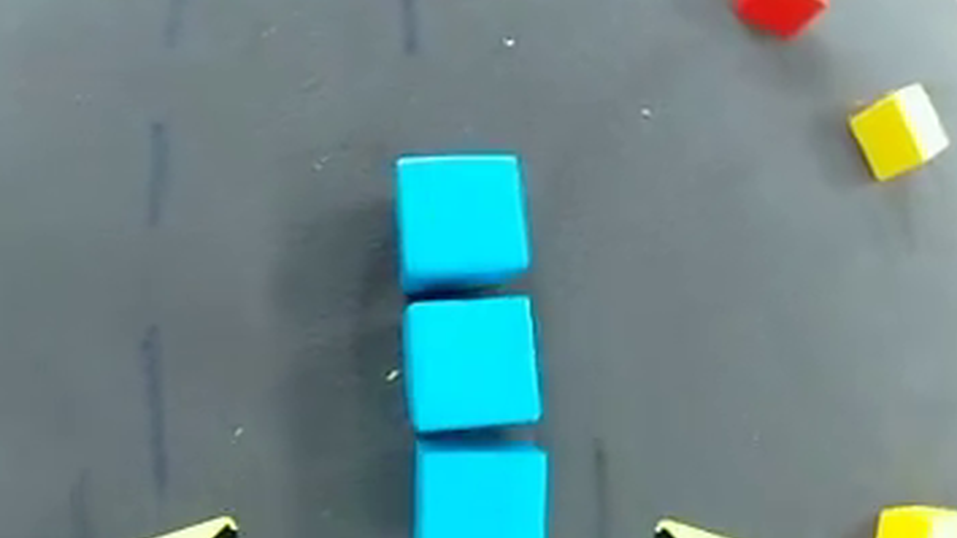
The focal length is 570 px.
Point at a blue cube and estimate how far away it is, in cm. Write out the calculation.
Location: (458, 204)
Edge pixels: (457, 154), (466, 289)
Size in pixels = √((466 − 457)² + (289 − 154)²) = 135 px
Physical size ≈ 3.4 cm
Distance = focal length × physical size ÷ size in pixels = 570 × 3.4 ÷ 135 = 14.4 cm
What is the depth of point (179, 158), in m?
0.162
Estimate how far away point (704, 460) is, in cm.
16.8
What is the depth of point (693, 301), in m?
0.173
